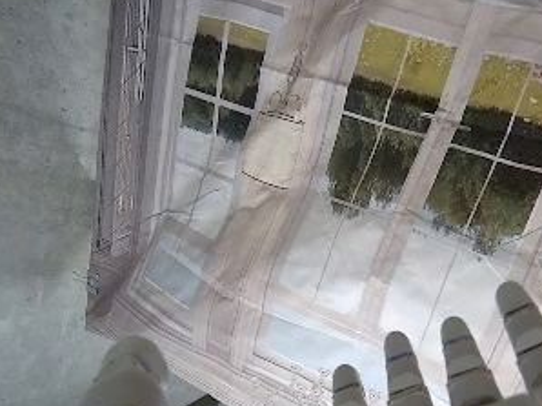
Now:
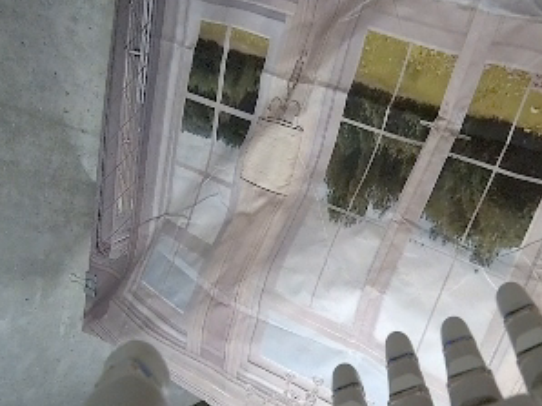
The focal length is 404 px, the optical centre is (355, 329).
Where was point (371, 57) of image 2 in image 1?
[372, 50]
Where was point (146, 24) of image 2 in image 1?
[143, 20]
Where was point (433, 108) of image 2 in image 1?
[434, 100]
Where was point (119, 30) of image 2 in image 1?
[116, 26]
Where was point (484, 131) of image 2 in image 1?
[484, 122]
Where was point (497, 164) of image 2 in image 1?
[498, 154]
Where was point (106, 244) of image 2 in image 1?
[107, 242]
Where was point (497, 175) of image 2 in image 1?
[498, 165]
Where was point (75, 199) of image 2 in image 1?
[74, 198]
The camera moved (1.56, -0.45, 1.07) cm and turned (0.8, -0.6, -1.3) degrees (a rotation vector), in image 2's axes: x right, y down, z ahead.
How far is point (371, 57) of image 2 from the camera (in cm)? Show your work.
In image 1: (372, 50)
Lens distortion: small, but non-square pixels can throw off triangulation
Depth by eye: about 64.4 cm
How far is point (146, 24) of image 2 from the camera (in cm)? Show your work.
In image 1: (143, 20)
Lens distortion: small, but non-square pixels can throw off triangulation
Depth by eye: about 80.2 cm
